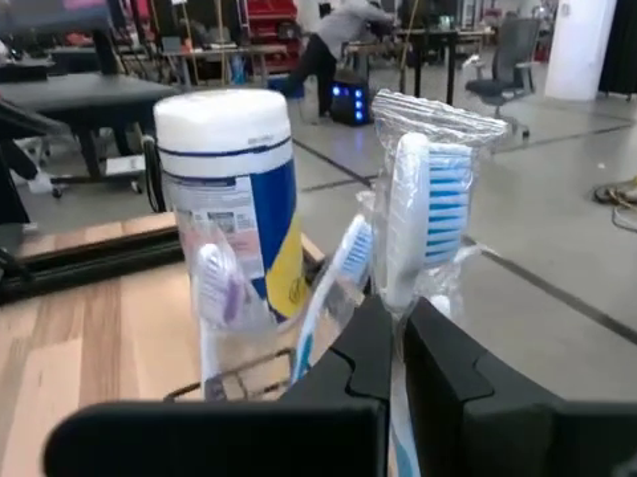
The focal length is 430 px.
- sensor-to-surface at (189,166) distance: 13 inches
- the surface at (150,31) depth from viewpoint: 188 inches
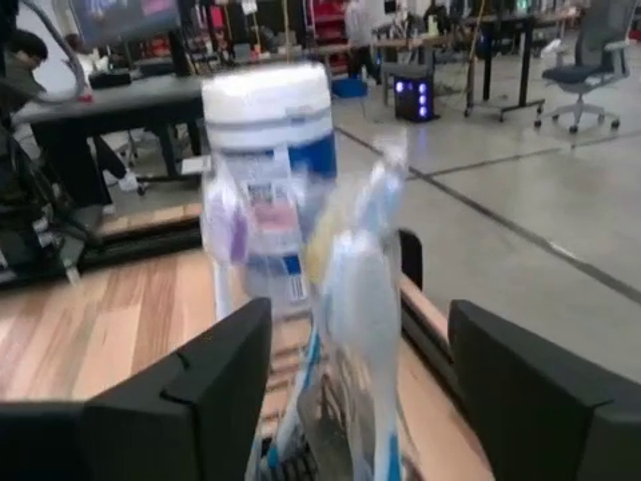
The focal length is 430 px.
- sensor-to-surface at (164,178) distance: 139 inches
- the surface at (524,103) depth from viewpoint: 178 inches
